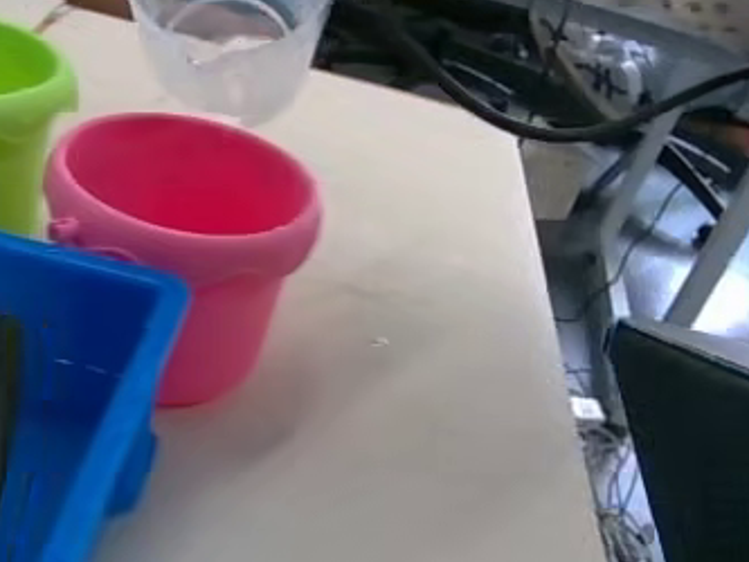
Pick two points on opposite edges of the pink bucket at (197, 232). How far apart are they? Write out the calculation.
Real span ~ 11.2 cm
Edges: (119, 115), (265, 334)
Span in pixels = sqrt((265 - 119)**2 + (334 - 115)**2) = 263 px
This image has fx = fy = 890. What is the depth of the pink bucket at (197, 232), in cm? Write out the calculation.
Distance from the camera = focal length * real span / span in pixels = 890 * 11.2 / 263 = 37.9 cm
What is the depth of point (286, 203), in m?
0.372
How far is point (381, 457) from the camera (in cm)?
36.8
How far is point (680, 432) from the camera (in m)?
0.084
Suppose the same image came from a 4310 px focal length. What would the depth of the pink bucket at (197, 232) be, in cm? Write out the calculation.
Distance from the camera = focal length * real span / span in pixels = 4310 * 11.2 / 263 = 183.5 cm
